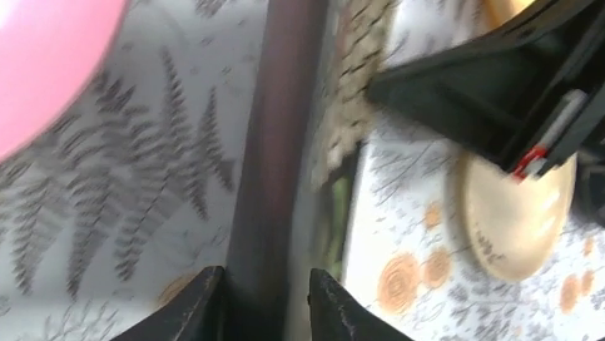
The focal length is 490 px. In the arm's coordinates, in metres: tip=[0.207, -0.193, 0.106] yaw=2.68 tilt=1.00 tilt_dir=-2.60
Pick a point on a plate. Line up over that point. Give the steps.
Plate: pixel (4, 5)
Spot straight below the gripper: (146, 248)
Gap right in the picture ~ -0.053 m
Gap up in the picture ~ 0.092 m
Picture right, in the arm's axes = (cos(yaw), sin(yaw)) = (cos(2.68), sin(2.68)) = (-0.895, 0.445)
Picture up, in the arm's axes = (-sin(yaw), cos(yaw)) = (-0.445, -0.895)
Move = gap right * picture right + gap up * picture up = -0.053 * (-0.895, 0.445) + 0.092 * (-0.445, -0.895) = (0.006, -0.106) m
Target = tip + move = (0.207, -0.193) + (0.006, -0.106) = (0.213, -0.299) m
Length of the move = sqrt(0.006**2 + (-0.106)**2) = 0.106 m
Lined up before moving (within 0.02 m)? 0.106 >= 0.02, so no
